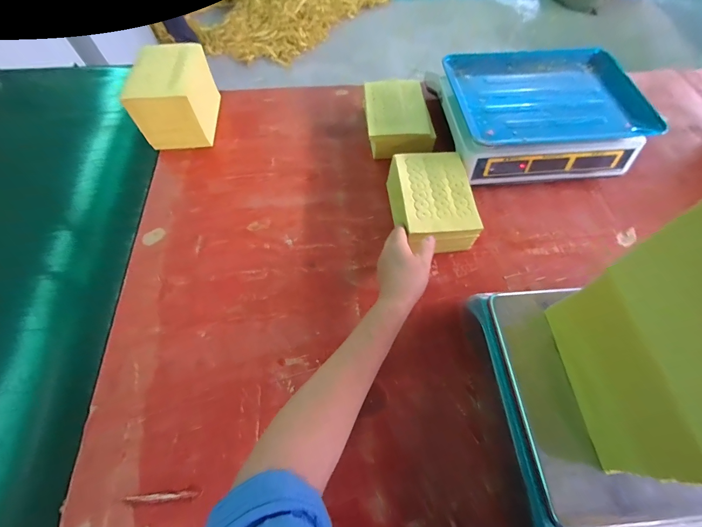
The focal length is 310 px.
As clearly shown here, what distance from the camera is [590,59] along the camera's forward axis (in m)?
0.572

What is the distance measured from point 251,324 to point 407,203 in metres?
0.301

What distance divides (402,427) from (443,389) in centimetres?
7.5

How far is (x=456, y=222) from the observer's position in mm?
457

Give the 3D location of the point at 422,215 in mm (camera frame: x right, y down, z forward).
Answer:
(108, -72, 462)

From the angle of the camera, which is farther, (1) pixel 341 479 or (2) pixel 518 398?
(1) pixel 341 479

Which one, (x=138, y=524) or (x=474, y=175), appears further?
(x=474, y=175)

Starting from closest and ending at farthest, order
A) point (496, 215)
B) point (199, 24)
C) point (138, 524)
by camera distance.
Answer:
point (138, 524) < point (496, 215) < point (199, 24)

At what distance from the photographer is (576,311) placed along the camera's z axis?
316 mm

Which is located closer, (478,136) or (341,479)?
(341,479)

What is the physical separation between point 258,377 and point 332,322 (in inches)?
5.07

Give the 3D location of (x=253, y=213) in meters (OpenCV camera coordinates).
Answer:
(-0.176, -0.091, 0.552)

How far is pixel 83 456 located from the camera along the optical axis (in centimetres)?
38.3

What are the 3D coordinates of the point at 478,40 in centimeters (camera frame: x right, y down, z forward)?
(81.2, -141.6, 194.3)

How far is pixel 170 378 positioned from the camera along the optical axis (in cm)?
43.0

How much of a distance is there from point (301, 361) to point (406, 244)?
0.222 meters

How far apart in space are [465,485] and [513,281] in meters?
0.294

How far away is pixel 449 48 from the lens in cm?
196.4

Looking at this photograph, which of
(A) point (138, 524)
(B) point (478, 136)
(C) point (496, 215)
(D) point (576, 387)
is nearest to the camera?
(D) point (576, 387)

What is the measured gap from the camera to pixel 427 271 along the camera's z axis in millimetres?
389

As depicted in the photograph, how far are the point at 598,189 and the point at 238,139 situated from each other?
70.9 cm

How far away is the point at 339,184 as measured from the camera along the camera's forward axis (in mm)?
584

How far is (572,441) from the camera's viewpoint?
0.316 m
